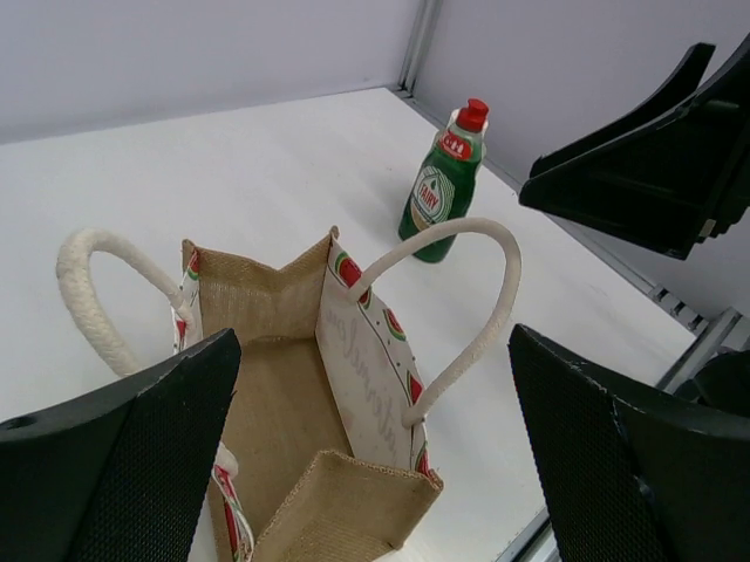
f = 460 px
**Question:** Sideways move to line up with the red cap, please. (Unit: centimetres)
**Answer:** 10.2 cm right

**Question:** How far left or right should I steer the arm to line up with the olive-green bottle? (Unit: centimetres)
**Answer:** 7.6 cm right

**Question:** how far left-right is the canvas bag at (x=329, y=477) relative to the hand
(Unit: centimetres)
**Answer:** 2.7 cm left

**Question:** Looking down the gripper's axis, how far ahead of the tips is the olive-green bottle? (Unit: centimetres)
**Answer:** 33.8 cm

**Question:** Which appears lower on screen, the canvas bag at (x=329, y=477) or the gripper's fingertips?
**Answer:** the canvas bag at (x=329, y=477)

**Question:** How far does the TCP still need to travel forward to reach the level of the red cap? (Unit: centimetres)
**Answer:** 36.1 cm

